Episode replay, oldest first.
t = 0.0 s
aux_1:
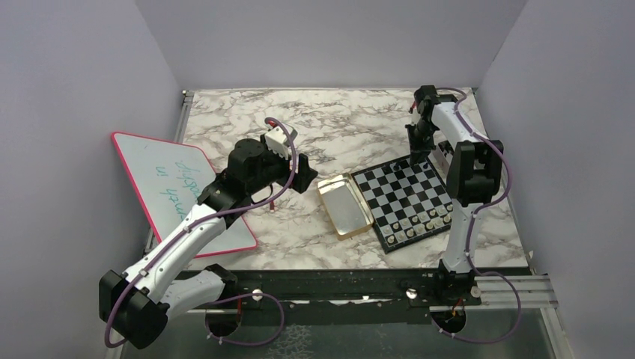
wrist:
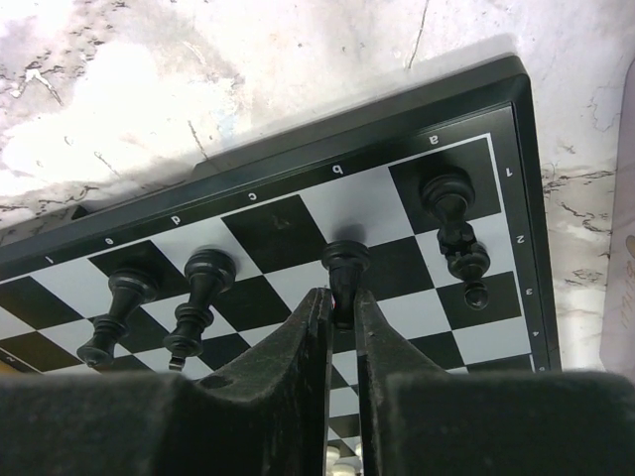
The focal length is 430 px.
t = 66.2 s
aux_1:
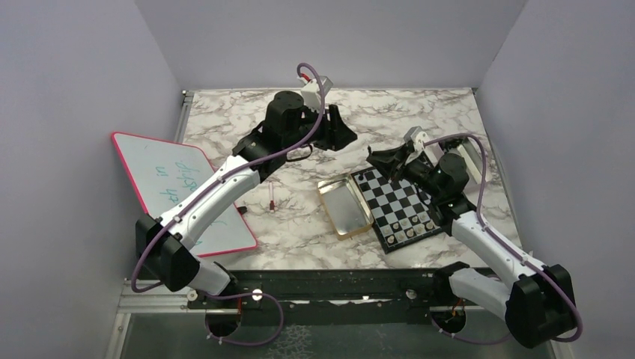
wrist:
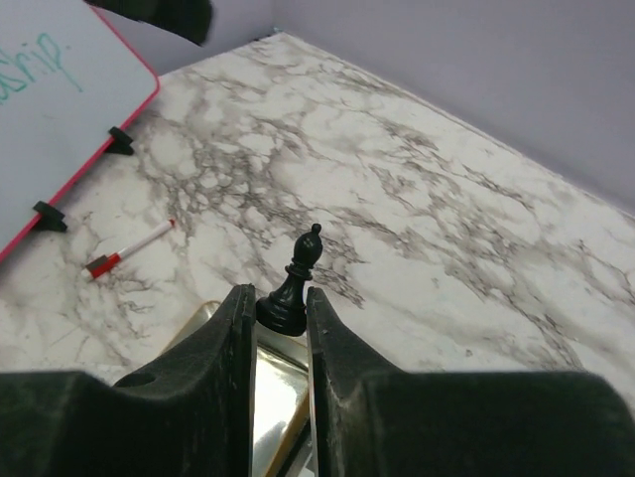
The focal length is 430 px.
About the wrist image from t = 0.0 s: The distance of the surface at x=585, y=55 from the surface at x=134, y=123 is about 148 millimetres.
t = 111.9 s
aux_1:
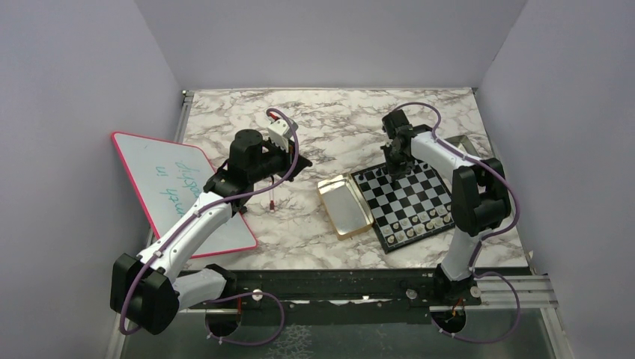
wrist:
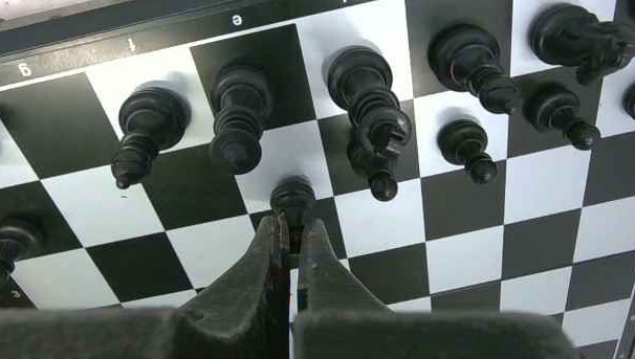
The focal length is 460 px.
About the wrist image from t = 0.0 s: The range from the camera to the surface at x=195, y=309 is 155 millimetres.
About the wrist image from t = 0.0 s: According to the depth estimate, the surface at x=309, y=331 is 101 millimetres from the camera.
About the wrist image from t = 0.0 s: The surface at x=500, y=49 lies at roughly 124 millimetres from the camera.
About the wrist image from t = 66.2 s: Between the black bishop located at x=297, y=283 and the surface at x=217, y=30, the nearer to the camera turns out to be the black bishop located at x=297, y=283.
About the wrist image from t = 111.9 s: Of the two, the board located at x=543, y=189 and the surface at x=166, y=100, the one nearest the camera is the surface at x=166, y=100.
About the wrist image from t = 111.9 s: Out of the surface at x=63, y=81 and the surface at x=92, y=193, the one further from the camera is the surface at x=92, y=193.
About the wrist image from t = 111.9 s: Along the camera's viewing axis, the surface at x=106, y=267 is 175 millimetres out.
